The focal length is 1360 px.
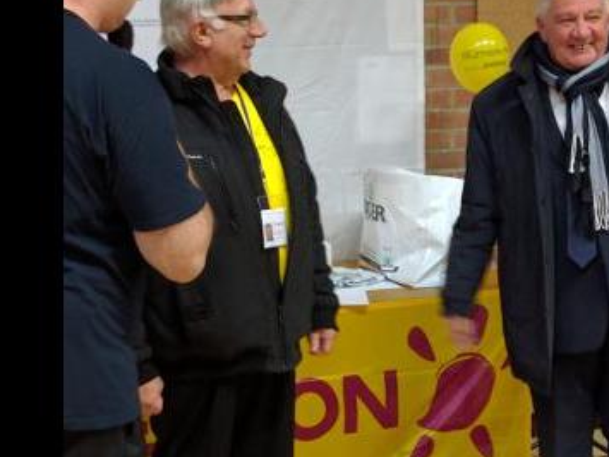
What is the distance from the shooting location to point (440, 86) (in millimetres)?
4764

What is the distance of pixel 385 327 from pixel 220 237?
110cm

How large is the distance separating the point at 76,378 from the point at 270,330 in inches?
44.2

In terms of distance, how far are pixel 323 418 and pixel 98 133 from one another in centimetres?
215

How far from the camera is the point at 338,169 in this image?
466cm

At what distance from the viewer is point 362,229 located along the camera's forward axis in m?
4.54

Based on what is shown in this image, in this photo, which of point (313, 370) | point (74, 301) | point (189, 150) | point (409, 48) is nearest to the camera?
point (74, 301)

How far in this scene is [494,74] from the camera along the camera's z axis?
4361 mm

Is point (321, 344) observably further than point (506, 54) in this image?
No

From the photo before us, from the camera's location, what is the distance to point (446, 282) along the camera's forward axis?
368cm

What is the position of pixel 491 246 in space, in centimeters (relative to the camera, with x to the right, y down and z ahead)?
(51, 5, 367)

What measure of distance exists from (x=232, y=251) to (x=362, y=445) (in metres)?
1.20

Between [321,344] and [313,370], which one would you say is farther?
[313,370]

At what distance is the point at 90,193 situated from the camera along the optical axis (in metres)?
2.03

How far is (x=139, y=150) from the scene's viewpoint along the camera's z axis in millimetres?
2027

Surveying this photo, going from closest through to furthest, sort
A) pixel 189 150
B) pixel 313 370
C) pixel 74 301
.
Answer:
pixel 74 301
pixel 189 150
pixel 313 370

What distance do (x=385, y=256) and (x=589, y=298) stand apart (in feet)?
3.13

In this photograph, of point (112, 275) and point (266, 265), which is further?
point (266, 265)

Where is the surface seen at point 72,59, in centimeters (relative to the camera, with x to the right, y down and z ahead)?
(-33, -24, 200)

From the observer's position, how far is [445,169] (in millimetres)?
4817

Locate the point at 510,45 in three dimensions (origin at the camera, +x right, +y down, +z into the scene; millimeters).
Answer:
(721, -640, 4757)

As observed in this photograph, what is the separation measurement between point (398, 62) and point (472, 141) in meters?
1.12

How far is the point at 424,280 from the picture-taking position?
4.11 meters
